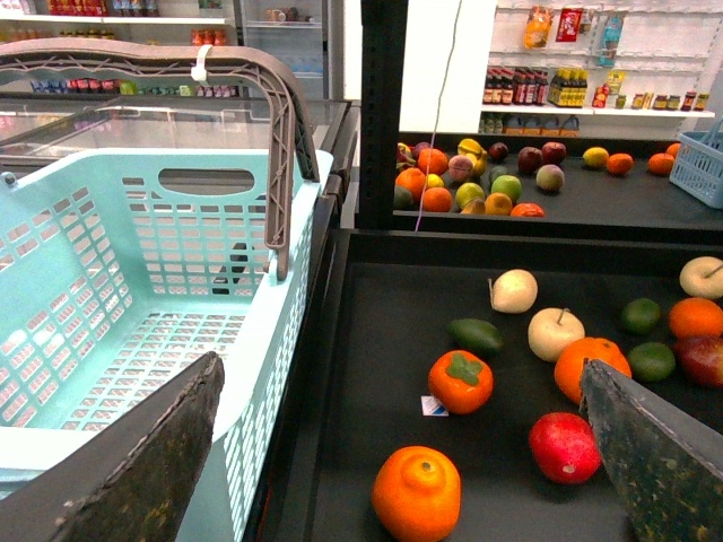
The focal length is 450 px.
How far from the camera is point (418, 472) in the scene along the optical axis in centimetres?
45.0

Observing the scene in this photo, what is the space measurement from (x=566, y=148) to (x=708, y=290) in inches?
35.79

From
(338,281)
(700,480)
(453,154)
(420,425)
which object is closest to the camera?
(700,480)

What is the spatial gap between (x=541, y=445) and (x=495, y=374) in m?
0.169

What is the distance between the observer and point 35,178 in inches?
16.08

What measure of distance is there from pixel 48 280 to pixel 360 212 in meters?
0.616

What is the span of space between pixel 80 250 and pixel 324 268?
37.2 centimetres

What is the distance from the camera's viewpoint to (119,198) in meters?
0.483

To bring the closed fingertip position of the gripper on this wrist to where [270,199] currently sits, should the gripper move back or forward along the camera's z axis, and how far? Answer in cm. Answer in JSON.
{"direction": "forward", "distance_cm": 15.7}

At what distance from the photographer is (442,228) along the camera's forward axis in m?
1.018

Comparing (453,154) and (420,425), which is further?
(453,154)

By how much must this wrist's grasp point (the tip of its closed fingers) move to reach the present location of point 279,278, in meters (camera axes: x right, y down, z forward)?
(-0.055, -0.020, 0.155)

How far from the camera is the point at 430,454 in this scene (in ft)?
1.545

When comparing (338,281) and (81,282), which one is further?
(338,281)

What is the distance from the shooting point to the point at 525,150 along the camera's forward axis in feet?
4.839

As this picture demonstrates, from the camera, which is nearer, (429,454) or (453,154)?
(429,454)

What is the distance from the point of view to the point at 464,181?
1371 millimetres

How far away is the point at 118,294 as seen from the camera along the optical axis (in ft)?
1.661

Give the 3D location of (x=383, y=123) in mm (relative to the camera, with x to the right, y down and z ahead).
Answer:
(42, -284, 838)

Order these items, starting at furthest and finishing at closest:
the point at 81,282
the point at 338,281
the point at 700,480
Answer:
1. the point at 338,281
2. the point at 81,282
3. the point at 700,480

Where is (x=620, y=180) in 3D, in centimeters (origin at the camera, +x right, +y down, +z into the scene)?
(85.1, -31.4, 146.5)

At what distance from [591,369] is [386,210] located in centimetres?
85.3

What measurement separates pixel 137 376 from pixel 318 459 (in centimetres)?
20.9

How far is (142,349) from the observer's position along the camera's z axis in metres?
0.479

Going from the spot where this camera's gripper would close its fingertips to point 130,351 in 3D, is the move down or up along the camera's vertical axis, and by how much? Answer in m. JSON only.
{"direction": "down", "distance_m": 0.059}

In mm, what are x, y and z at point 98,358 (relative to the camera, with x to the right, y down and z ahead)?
(-270, 85, 460)

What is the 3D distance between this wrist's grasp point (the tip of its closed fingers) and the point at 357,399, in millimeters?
558
